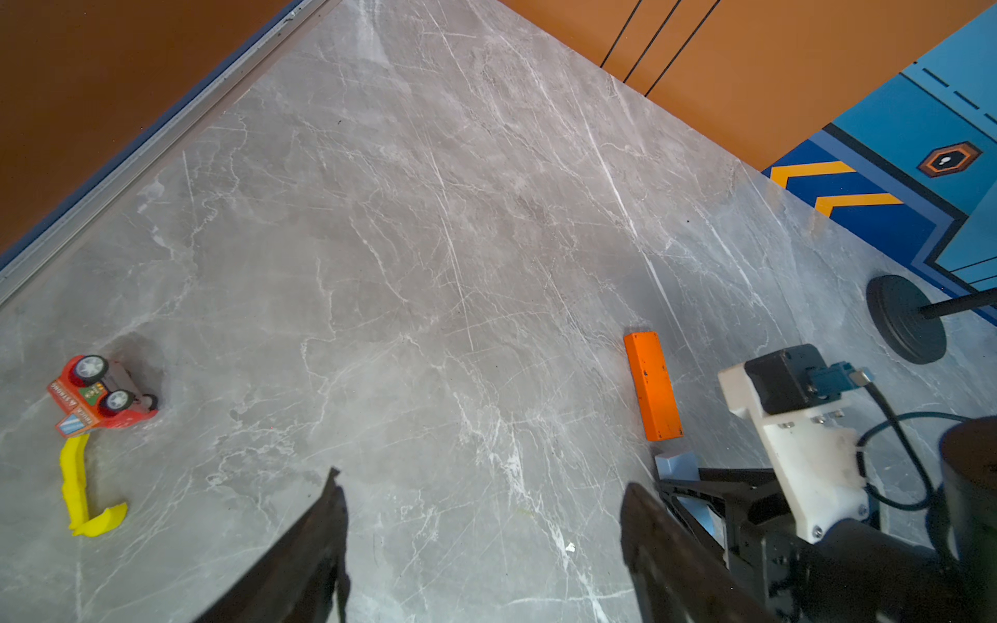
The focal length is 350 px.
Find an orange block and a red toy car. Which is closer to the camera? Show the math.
Orange block: pixel (656, 396), depth ≈ 30.9 cm
Red toy car: pixel (95, 392), depth ≈ 19.2 cm
Depths: 19.2 < 30.9
Closer: red toy car
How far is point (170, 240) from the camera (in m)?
0.25
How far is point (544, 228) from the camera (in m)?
0.35
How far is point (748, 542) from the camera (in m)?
0.20
